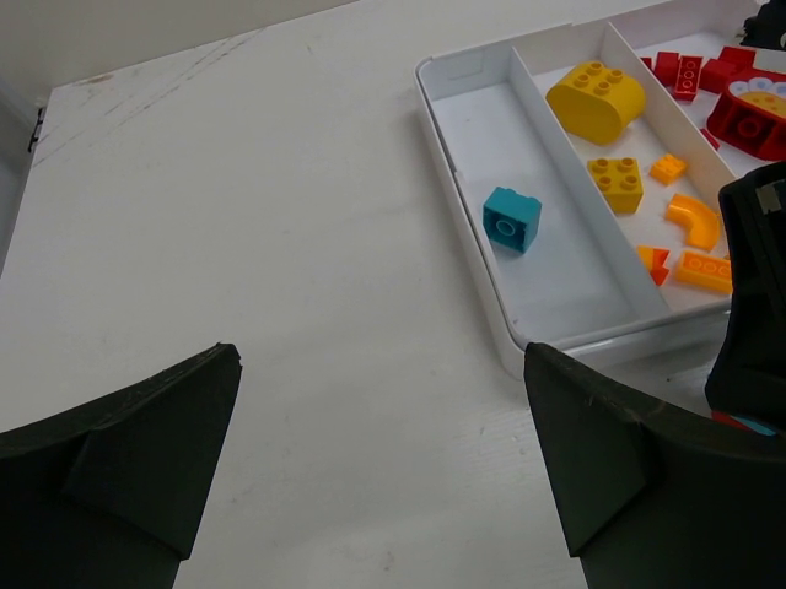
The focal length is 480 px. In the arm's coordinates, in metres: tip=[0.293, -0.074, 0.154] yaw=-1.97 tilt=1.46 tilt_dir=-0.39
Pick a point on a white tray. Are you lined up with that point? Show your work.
White tray: at (580, 293)
Going straight down, the gripper lands at: (426, 465)
Error right in the image: about 0.100 m
Error up in the image: about 0.097 m
Image right, in the arm's axes = (cos(yaw), sin(yaw)) = (cos(-1.97), sin(-1.97)) = (-0.389, -0.921)
Image up, in the arm's axes = (-sin(yaw), cos(yaw)) = (0.921, -0.389)
Move = error right * image right + error up * image up = 0.100 * (-0.389, -0.921) + 0.097 * (0.921, -0.389) = (0.050, -0.130) m
Target = tip + move = (0.293, -0.074) + (0.050, -0.130) = (0.343, -0.204) m
Length of the move = sqrt(0.050^2 + (-0.130)^2) = 0.139 m
Lined up (within 0.02 m)? 0.139 >= 0.02, so no
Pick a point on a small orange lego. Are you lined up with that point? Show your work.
Small orange lego: at (703, 270)
Going straight down, the gripper lands at: (426, 465)
Error right in the image: about 0.171 m
Error up in the image: about 0.099 m
Image right, in the arm's axes = (cos(yaw), sin(yaw)) = (cos(-1.97), sin(-1.97)) = (-0.389, -0.921)
Image up, in the arm's axes = (-sin(yaw), cos(yaw)) = (0.921, -0.389)
Move = error right * image right + error up * image up = 0.171 * (-0.389, -0.921) + 0.099 * (0.921, -0.389) = (0.025, -0.196) m
Target = tip + move = (0.293, -0.074) + (0.025, -0.196) = (0.318, -0.270) m
Length of the move = sqrt(0.025^2 + (-0.196)^2) = 0.198 m
Lined up (within 0.02 m)? 0.198 >= 0.02, so no
